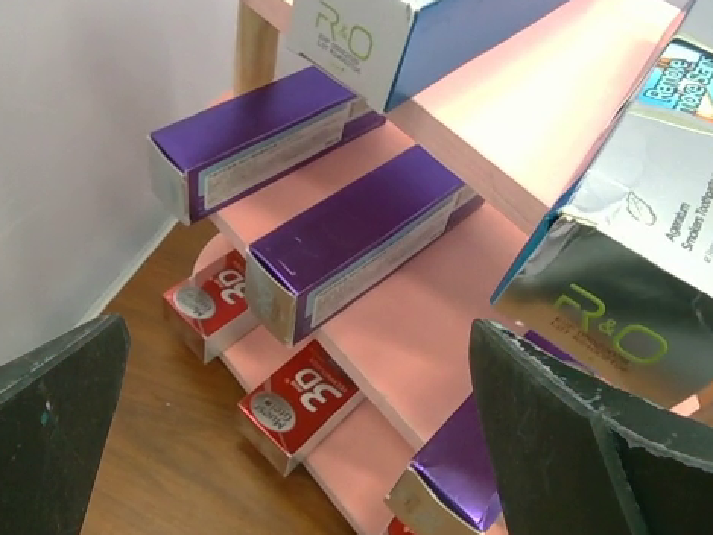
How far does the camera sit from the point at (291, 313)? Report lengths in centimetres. The depth is 30.1 cm.
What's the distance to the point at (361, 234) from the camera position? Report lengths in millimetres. 322 mm or so.
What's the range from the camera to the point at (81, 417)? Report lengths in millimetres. About 122 mm.
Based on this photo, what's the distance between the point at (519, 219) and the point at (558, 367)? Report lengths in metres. ~0.091 m
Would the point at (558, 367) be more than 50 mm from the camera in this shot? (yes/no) yes
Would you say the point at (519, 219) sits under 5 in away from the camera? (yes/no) no
